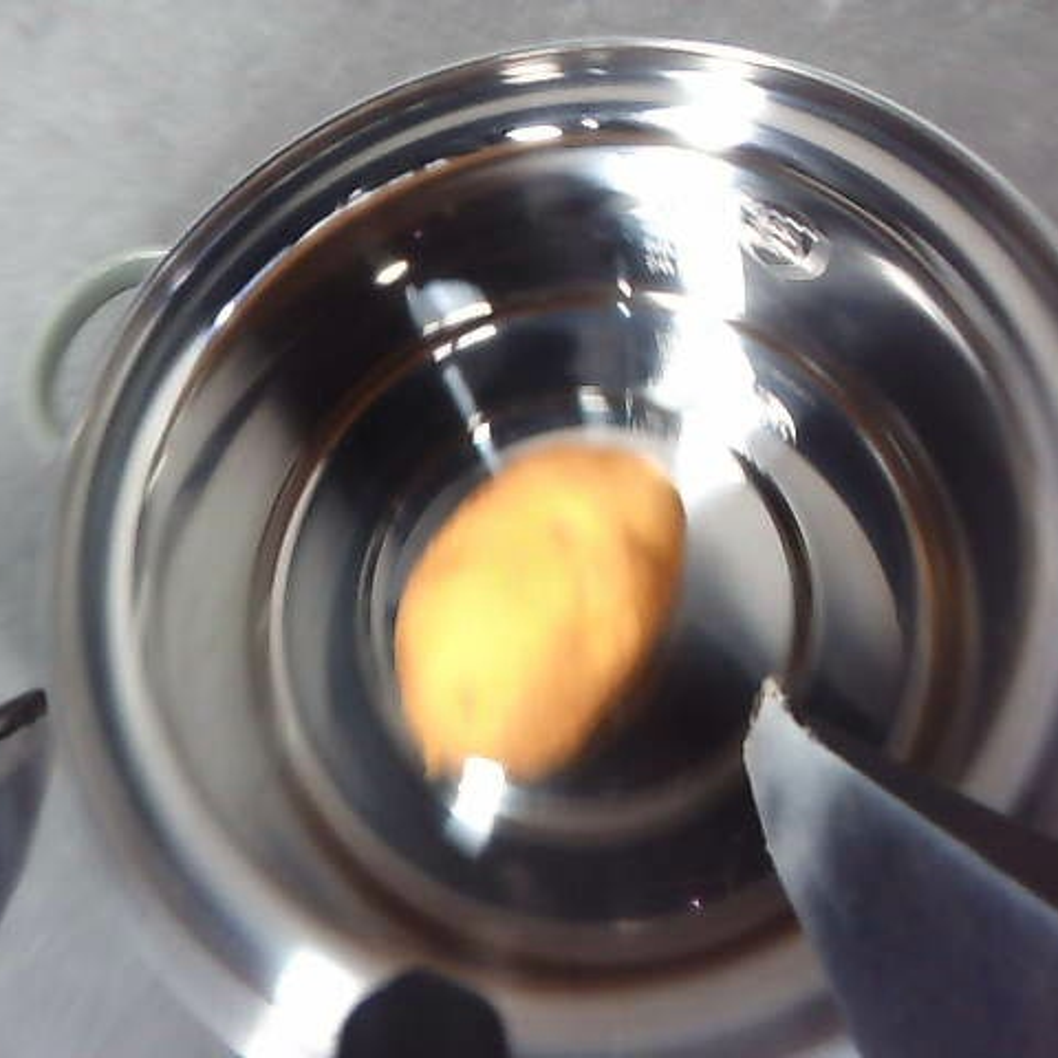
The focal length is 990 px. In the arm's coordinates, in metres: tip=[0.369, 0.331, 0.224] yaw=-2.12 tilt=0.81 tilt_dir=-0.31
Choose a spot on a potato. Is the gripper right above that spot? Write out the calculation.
Potato: at (538, 607)
Where the gripper would land: (537, 845)
Offset right in the picture ≈ 0.010 m
Offset up in the picture ≈ 0.047 m
Picture right, in the arm's axes = (cos(yaw), sin(yaw)) = (cos(-2.12), sin(-2.12)) = (-0.522, -0.853)
Picture up, in the arm's axes = (-sin(yaw), cos(yaw)) = (0.853, -0.522)
Move = offset right × picture right + offset up × picture up = 0.010 × (-0.522, -0.853) + 0.047 × (0.853, -0.522) = (0.035, -0.033) m
Goal = tip + move = (0.369, 0.331) + (0.035, -0.033) = (0.404, 0.298) m
Length of the move = √(0.035² + (-0.033)²) = 0.048 m
Lined up (within 0.02 m)? 0.048 ≥ 0.02, so no
